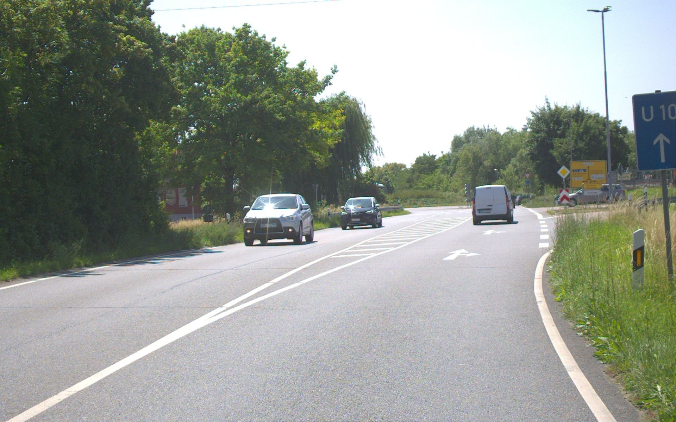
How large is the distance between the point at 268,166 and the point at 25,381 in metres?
57.9

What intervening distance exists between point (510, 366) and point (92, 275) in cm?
1250

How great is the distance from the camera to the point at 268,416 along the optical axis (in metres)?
8.02

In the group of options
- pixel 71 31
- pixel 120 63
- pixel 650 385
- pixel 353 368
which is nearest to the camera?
pixel 650 385

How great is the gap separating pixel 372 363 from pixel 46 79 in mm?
18519

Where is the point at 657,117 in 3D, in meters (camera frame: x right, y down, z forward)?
(3.70, -1.02, 13.90)

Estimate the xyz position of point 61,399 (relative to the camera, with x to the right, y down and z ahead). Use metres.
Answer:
(-1.98, 1.38, 8.70)

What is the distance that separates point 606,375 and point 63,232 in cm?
2030

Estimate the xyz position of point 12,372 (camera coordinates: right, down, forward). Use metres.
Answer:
(-2.70, 1.37, 10.08)

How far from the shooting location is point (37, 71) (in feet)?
90.3

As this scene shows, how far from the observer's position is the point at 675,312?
11.4 meters

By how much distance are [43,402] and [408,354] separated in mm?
3718

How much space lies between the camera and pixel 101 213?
107ft

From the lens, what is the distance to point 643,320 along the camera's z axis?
11.0 meters

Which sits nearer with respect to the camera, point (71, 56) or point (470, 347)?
point (470, 347)

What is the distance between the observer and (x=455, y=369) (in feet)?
33.3

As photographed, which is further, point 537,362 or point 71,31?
point 71,31

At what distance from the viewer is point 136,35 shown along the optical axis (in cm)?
3191

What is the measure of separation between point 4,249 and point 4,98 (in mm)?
3176

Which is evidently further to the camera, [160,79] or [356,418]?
[160,79]

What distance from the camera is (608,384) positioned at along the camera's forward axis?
940cm

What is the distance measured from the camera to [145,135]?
3624 centimetres

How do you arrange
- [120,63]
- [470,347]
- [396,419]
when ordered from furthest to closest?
[120,63] > [470,347] > [396,419]
